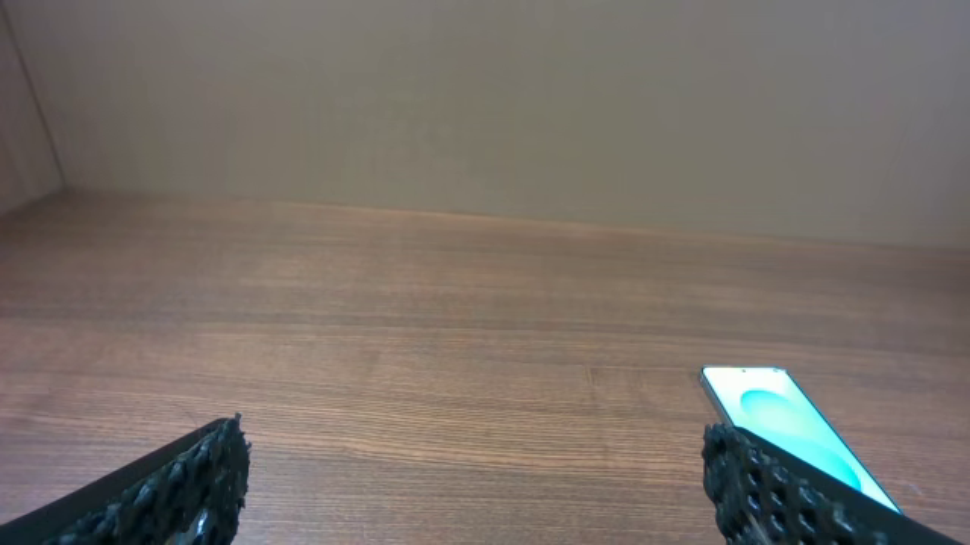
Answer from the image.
- How far does the phone sit to either side of the jaws in millimeters?
- right: 198 millimeters
